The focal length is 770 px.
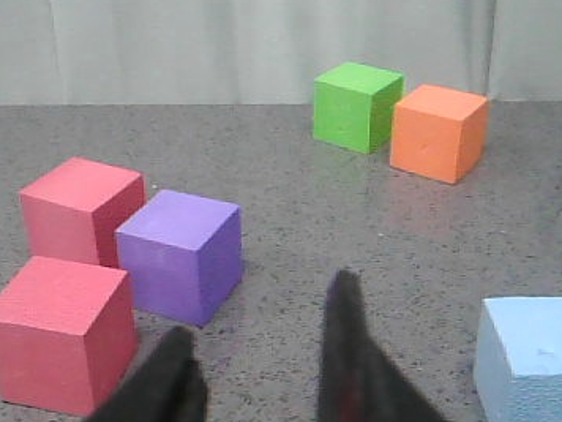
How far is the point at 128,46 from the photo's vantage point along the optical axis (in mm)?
781

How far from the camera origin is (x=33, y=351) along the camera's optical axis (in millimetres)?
416

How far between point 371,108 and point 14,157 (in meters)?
0.328

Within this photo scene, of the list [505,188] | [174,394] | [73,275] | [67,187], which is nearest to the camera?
[174,394]

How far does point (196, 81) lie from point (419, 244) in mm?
332

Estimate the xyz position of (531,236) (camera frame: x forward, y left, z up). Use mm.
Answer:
(591, -190, -19)

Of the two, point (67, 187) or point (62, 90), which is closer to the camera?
point (67, 187)

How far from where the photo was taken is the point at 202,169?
68.6cm

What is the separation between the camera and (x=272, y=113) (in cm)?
79.2

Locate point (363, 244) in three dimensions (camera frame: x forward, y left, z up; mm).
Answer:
(583, -63, -25)

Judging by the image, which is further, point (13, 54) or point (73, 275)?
point (13, 54)

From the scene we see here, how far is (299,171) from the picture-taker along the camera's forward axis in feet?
2.237

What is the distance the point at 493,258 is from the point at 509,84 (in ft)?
0.988

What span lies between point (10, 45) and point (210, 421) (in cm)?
50.6

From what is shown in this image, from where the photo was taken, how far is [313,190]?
2.147 feet

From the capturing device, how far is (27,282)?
1.442ft

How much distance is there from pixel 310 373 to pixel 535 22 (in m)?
0.476

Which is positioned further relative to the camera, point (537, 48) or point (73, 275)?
point (537, 48)

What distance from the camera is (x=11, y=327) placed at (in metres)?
0.411

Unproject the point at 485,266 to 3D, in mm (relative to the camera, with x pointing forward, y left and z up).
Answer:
(557, -147, -40)

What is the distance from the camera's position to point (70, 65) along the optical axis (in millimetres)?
790

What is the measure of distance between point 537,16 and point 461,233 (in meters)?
0.289

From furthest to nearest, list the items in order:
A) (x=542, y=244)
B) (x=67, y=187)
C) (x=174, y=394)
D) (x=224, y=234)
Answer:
(x=542, y=244), (x=67, y=187), (x=224, y=234), (x=174, y=394)
